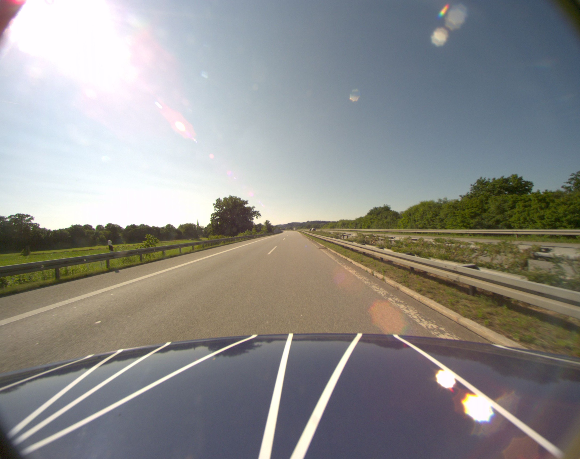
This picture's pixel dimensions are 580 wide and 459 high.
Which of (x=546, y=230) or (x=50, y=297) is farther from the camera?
(x=546, y=230)

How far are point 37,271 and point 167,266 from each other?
165 inches

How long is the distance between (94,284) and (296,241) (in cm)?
2054

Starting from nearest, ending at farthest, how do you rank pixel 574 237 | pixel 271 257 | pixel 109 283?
pixel 109 283
pixel 271 257
pixel 574 237

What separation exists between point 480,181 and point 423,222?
15.4 metres

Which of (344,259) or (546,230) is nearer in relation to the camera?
(344,259)

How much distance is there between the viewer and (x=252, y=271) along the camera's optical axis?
8.24 meters

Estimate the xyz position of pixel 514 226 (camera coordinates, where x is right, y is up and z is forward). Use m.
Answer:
(18.80, 0.44, 17.17)

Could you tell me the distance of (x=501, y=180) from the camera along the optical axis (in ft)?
102

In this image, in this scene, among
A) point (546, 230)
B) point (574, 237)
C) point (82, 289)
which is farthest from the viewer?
point (546, 230)

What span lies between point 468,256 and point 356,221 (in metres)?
60.8

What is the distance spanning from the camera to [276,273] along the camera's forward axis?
25.6 ft

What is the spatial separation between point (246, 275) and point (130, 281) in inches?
161

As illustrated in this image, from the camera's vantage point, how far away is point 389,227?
4105 cm

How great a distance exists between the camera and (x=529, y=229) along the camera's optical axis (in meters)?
16.0

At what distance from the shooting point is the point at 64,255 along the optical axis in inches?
443

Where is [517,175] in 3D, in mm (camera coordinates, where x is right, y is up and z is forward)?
(34653, 8612, 31114)

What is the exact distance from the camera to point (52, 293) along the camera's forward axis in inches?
233

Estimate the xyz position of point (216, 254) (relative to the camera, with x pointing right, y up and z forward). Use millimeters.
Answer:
(-5458, -1619, 14826)

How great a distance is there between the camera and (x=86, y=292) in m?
6.03

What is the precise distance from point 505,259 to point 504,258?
0.24 m

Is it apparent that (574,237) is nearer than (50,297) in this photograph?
No

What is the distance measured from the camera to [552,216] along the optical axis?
14.4m
